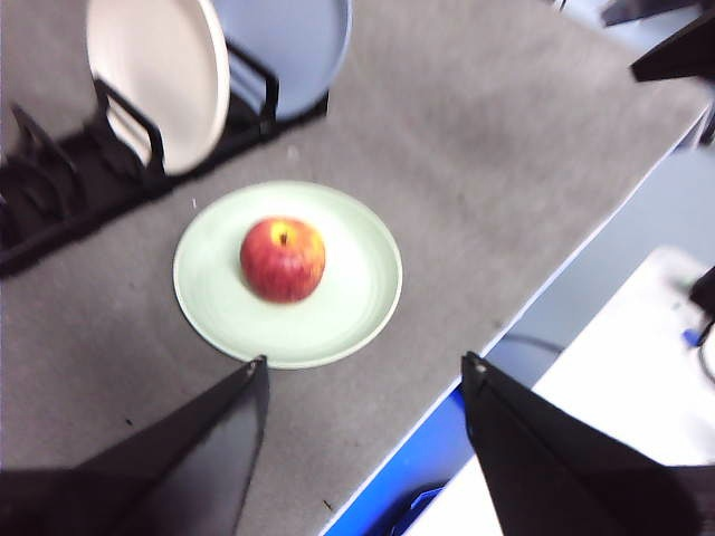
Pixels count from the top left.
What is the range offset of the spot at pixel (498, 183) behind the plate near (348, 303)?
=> 12.7 centimetres
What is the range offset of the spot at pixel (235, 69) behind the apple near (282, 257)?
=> 18.6 centimetres
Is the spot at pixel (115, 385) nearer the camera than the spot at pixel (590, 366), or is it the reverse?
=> The spot at pixel (115, 385)
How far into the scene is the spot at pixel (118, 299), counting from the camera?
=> 43.6 centimetres
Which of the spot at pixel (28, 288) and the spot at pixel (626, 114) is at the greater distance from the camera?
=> The spot at pixel (626, 114)
